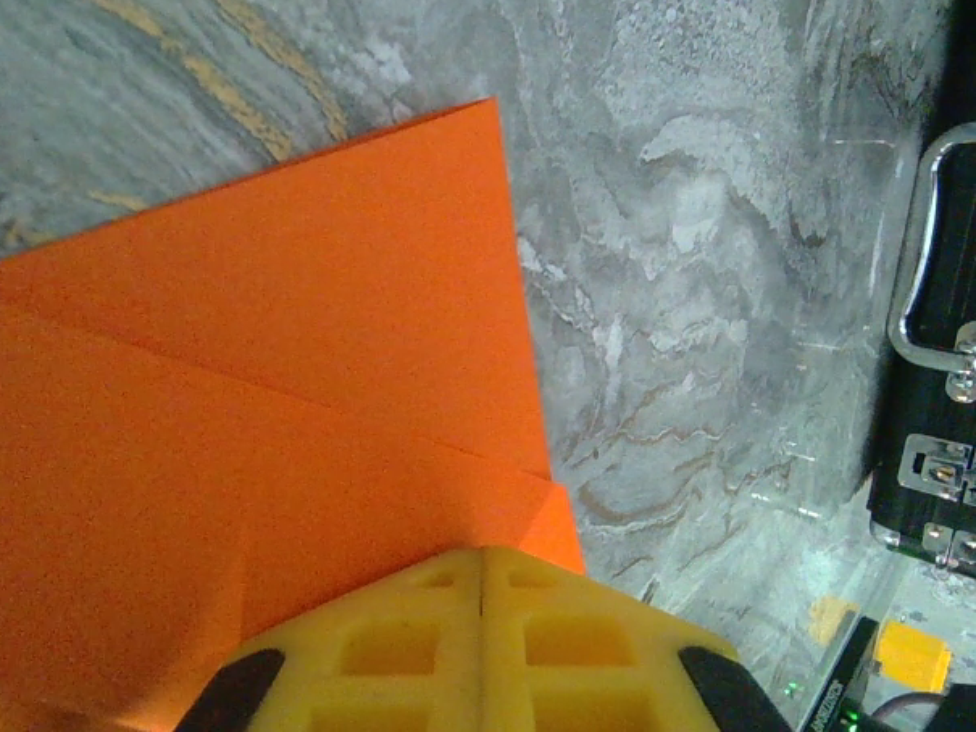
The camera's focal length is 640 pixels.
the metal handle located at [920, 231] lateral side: right
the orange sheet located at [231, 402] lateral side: left
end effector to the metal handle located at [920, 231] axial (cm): 20.5
